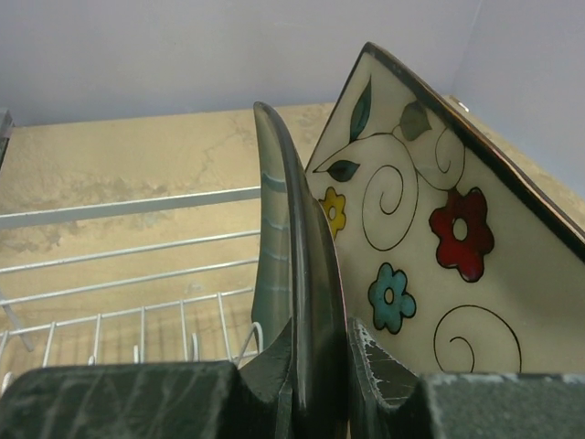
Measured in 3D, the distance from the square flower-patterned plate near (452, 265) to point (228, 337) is 22.9 centimetres.
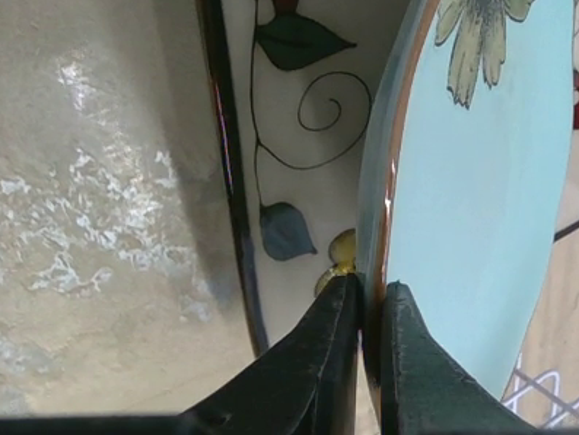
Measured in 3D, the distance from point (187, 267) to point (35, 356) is 6.3 centimetres.
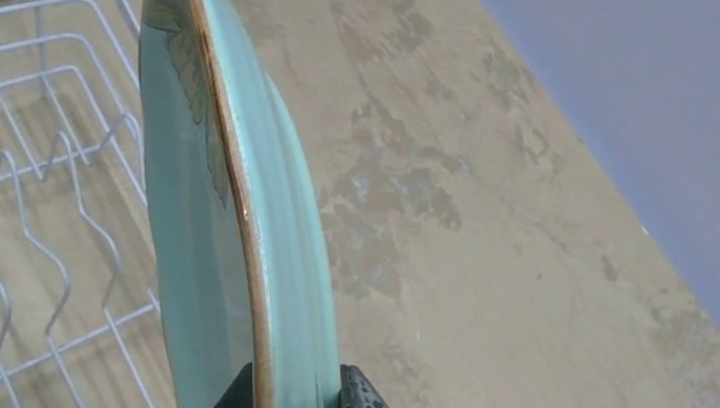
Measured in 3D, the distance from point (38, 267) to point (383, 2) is 37.5 centimetres.
